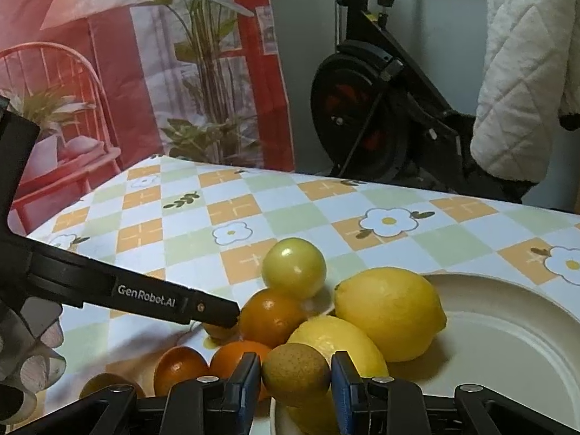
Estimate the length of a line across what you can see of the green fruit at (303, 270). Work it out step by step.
Real span ≈ 4.5 cm
Edge pixels: (266, 255), (324, 279)
Span in pixels = sqrt((324 - 266)^2 + (279 - 255)^2) = 63 px
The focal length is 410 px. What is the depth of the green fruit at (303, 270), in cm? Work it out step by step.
Depth = focal length * real span / span in pixels = 410 * 4.5 / 63 = 29.3 cm
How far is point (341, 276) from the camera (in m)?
0.320
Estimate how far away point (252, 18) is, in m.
0.930
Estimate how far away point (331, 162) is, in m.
1.584
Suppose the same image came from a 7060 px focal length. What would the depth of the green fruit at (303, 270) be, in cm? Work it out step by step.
Depth = focal length * real span / span in pixels = 7060 * 4.5 / 63 = 504.3 cm
